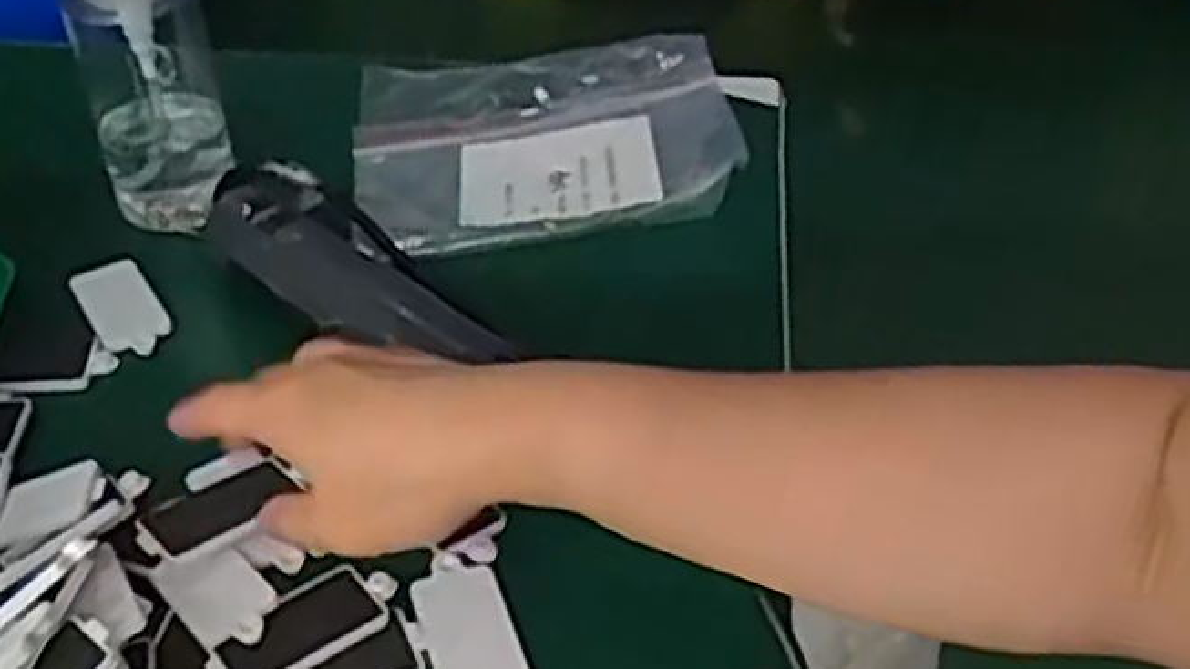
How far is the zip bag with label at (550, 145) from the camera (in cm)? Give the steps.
Opposite edges: (352, 168), (741, 127)
True span ≈ 20.6 cm
Span in the image = √((741 - 352)² + (168 - 127)²) = 391 px
Focal length ≈ 1230 px
Depth = focal length × true span / span in the image = 1230 × 20.6 / 391 = 64.8 cm
